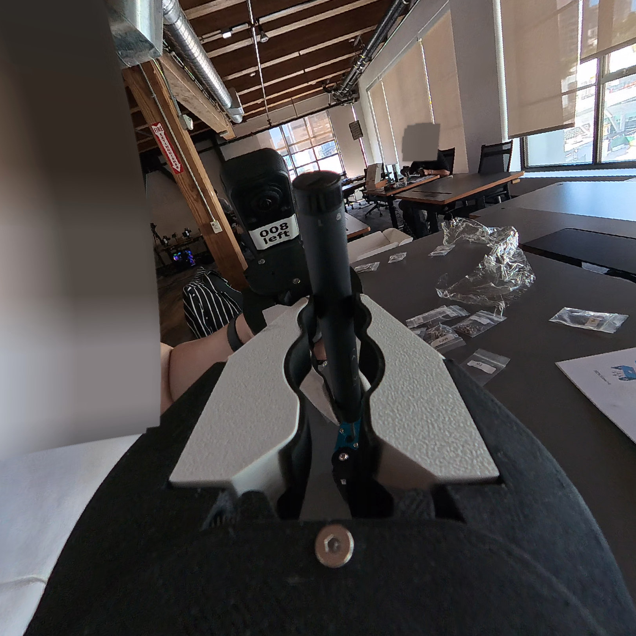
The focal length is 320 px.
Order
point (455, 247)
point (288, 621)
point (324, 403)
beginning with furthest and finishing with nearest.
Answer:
point (455, 247) > point (324, 403) > point (288, 621)

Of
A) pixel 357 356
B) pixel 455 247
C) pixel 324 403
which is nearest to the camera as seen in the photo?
pixel 357 356

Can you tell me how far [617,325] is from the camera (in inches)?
12.60

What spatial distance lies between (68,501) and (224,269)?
384.0cm

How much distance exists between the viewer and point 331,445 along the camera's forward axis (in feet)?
1.044

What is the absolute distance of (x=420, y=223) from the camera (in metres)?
4.256

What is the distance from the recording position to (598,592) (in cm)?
4.4

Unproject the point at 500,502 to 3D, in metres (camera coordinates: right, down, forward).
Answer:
(0.034, 0.035, 0.056)

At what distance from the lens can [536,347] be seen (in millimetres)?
335

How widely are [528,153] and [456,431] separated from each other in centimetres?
579.5

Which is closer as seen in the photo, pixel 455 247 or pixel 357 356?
pixel 357 356

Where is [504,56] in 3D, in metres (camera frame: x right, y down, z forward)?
(2.442, -3.399, 4.050)

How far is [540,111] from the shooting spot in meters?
3.853

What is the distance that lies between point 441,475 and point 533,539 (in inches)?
0.68

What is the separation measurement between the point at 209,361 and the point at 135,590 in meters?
0.365

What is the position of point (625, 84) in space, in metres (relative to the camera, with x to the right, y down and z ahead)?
(3.046, -2.303, 2.979)

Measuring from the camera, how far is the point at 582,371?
0.941ft

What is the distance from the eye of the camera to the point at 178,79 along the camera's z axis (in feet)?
13.801

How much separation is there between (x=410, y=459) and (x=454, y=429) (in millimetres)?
14

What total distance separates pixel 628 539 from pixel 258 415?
9.62 inches

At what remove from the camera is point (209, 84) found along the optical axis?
4731 millimetres

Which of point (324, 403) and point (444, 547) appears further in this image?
point (324, 403)
